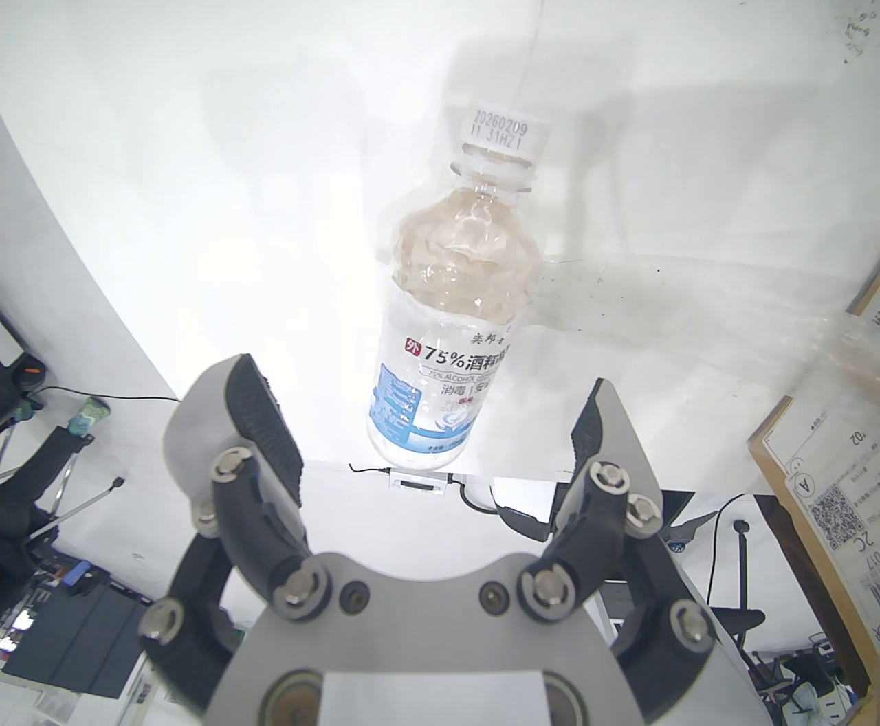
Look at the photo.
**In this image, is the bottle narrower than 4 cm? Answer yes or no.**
no

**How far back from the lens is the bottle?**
roughly 12.6 cm

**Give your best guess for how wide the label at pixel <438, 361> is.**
roughly 5.5 cm

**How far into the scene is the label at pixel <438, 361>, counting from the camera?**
roughly 14.2 cm

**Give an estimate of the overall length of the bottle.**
roughly 16.6 cm

